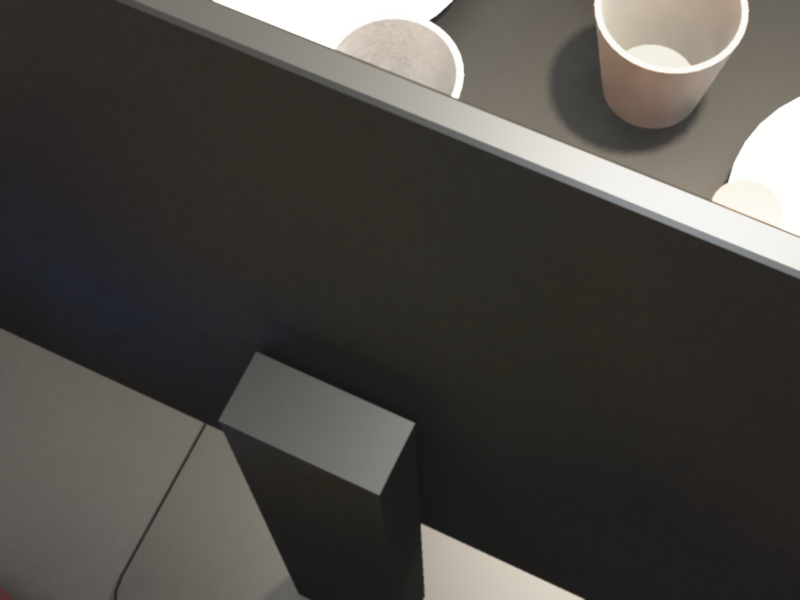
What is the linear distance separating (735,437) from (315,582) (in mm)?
335

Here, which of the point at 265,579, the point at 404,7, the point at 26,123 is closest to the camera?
the point at 26,123

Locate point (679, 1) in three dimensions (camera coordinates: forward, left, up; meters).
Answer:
(0.781, -0.150, 0.160)

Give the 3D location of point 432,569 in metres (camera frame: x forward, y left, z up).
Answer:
(0.698, -0.016, -0.129)

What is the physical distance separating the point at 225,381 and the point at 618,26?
37.5 centimetres

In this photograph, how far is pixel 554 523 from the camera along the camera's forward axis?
479 millimetres

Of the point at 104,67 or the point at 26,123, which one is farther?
the point at 26,123

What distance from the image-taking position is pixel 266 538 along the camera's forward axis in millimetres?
706

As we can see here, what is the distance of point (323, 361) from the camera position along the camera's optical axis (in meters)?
0.436

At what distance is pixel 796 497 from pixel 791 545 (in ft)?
0.126

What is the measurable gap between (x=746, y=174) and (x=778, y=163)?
0.85 inches

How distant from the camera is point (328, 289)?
37.8 centimetres

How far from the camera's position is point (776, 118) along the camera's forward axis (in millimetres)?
777

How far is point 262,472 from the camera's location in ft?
1.588

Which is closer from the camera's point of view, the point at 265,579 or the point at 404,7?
the point at 265,579

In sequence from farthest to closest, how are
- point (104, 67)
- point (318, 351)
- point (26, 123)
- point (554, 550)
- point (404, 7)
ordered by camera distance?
point (404, 7), point (554, 550), point (318, 351), point (26, 123), point (104, 67)

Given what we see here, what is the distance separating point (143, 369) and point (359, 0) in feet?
1.142

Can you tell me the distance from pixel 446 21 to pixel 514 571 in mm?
319

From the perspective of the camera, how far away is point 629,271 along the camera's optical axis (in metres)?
0.288

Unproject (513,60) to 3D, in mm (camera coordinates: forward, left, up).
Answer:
(817, -64, 135)

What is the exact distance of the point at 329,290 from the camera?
14.89 inches

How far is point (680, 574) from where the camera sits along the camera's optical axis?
1.521 ft
